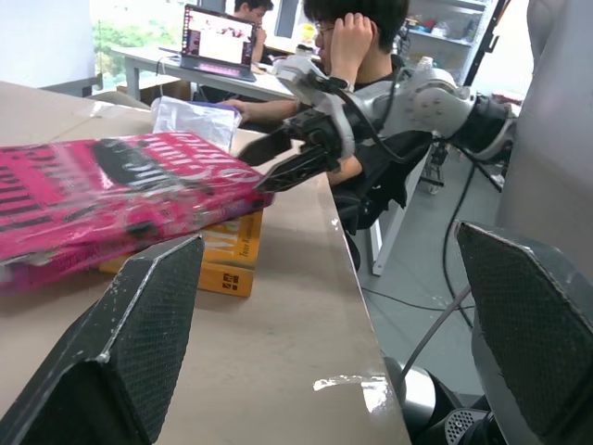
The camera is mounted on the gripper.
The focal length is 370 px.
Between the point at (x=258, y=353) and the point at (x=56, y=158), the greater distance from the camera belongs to the point at (x=56, y=158).
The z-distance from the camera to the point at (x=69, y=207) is 26.7cm.
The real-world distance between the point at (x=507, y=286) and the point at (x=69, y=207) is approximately 28.6cm.
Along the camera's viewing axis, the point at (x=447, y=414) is 34.7cm out.
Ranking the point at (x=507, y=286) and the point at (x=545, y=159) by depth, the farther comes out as the point at (x=545, y=159).
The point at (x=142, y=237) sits 27.3cm from the camera.
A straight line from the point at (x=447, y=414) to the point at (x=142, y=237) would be 32.3cm long.
